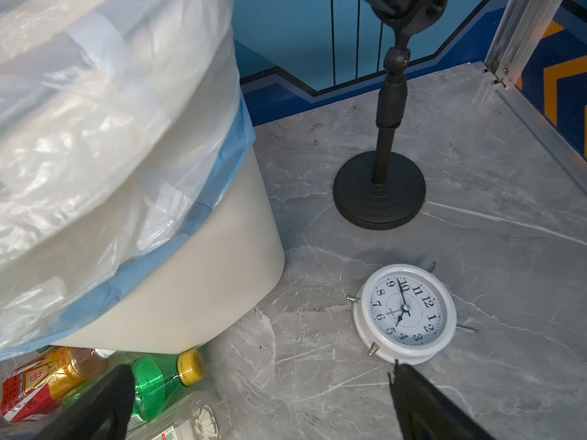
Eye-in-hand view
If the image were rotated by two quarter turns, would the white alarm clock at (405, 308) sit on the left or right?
Left
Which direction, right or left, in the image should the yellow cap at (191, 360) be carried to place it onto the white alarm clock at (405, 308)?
Right
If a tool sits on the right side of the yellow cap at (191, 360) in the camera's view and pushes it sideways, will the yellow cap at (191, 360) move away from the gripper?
Yes
